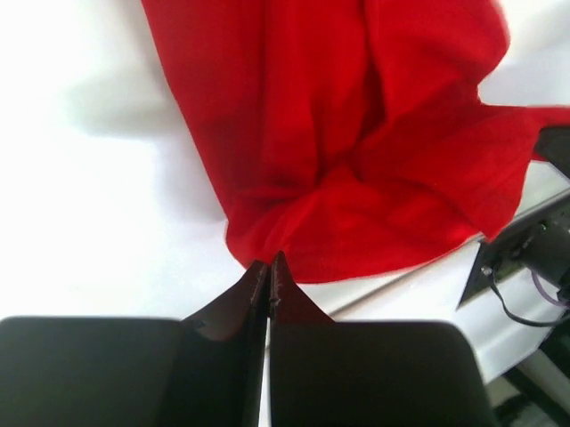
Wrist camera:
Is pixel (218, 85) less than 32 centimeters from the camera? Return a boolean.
True

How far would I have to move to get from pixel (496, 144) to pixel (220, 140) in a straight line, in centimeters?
15.0 centimeters

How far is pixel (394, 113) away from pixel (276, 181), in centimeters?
7.6 centimeters

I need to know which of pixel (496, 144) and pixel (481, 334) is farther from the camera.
Pixel (481, 334)

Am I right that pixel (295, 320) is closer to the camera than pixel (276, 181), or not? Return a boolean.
True

